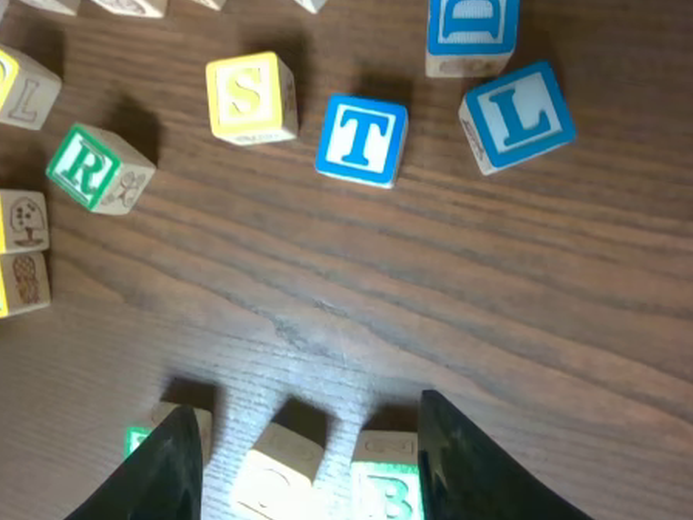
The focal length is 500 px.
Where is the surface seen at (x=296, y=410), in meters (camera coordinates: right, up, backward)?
(-0.024, -0.072, -0.238)

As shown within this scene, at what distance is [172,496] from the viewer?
73 millimetres

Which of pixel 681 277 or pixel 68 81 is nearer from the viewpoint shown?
pixel 681 277

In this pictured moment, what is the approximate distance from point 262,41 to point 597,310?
18.6cm

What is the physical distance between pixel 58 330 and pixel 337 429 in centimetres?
15.6

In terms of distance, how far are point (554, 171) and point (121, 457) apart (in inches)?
9.84

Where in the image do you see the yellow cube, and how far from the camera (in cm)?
(277,480), 20.9 cm

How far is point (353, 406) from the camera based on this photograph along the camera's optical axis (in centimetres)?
23.3

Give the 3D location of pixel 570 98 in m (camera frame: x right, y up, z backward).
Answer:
(0.089, 0.065, -0.211)

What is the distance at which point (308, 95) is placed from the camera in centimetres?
22.4

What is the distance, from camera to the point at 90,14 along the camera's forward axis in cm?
23.5

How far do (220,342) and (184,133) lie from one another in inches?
4.03

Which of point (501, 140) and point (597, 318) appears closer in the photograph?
point (501, 140)

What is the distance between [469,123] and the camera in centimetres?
19.4

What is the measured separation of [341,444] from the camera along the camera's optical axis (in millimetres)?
236

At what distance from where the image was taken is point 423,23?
21.6 centimetres

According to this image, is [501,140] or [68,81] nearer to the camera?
[501,140]

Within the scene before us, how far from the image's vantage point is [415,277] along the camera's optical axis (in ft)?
0.738
